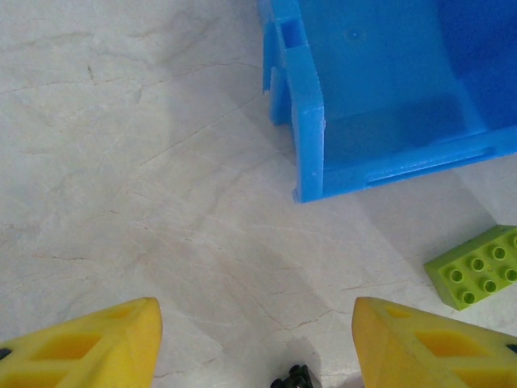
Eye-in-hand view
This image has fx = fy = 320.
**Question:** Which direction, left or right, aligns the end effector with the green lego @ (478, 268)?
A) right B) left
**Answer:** A) right

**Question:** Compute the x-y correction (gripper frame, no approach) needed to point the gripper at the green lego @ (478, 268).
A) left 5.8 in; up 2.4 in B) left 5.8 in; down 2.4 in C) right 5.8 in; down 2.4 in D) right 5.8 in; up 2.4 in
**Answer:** C) right 5.8 in; down 2.4 in

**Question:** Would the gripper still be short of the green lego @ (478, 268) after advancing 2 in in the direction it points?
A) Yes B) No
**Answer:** A) Yes

